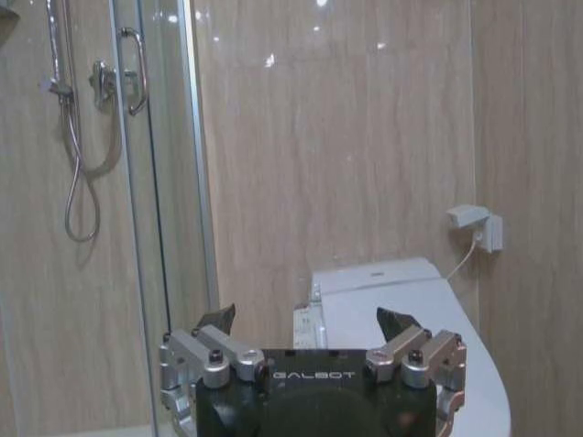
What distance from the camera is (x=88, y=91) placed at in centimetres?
107.4

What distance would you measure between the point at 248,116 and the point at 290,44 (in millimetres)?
246

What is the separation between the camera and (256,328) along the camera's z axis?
112.0cm

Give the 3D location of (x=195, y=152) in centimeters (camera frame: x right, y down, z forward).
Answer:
(-34.1, -17.6, 106.9)

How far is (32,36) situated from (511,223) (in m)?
1.708

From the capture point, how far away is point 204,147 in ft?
3.600

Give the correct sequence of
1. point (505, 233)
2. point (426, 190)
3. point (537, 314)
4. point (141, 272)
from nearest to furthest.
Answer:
point (141, 272) → point (537, 314) → point (505, 233) → point (426, 190)

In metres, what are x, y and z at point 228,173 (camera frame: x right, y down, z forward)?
(-0.231, -0.124, 1.106)

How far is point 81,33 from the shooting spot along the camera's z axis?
1080 mm

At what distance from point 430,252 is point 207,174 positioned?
2.819ft

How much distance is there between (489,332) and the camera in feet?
3.535

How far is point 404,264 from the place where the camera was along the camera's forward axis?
3.088ft

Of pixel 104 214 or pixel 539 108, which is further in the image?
pixel 104 214

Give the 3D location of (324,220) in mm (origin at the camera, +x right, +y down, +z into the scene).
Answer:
(126, 6, 1106)

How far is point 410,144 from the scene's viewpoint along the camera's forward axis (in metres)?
1.088

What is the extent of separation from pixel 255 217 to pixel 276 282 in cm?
19.9

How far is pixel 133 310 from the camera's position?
1.111 m

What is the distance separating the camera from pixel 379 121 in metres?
1.084

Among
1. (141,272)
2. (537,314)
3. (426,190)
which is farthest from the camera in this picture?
(426,190)

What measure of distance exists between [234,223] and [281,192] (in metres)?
0.197

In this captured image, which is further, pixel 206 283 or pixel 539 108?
pixel 206 283

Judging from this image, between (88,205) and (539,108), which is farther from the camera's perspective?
(88,205)

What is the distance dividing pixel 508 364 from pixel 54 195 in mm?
1670
